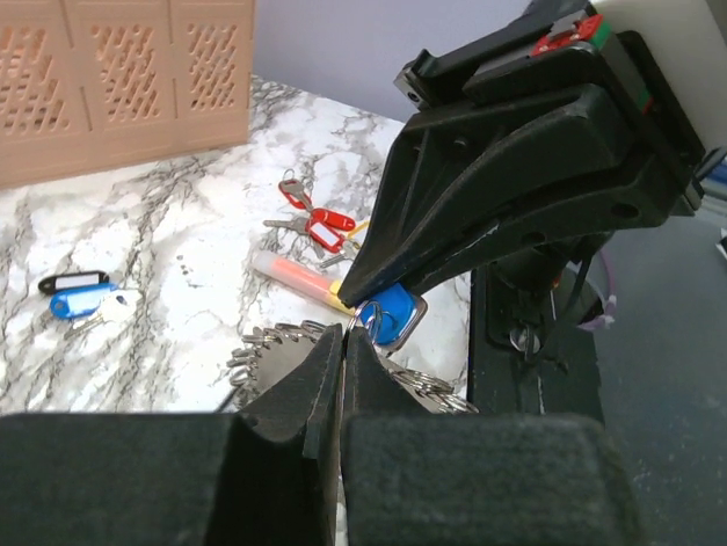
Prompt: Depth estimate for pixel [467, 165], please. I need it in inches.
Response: 6.8 inches

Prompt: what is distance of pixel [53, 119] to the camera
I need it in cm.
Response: 39.7 centimeters

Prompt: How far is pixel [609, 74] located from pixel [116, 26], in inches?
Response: 15.9 inches

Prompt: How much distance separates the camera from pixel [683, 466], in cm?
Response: 37.8 centimeters

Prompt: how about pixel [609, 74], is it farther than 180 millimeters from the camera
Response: no

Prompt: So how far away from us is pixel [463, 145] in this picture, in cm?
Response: 17.1 centimeters

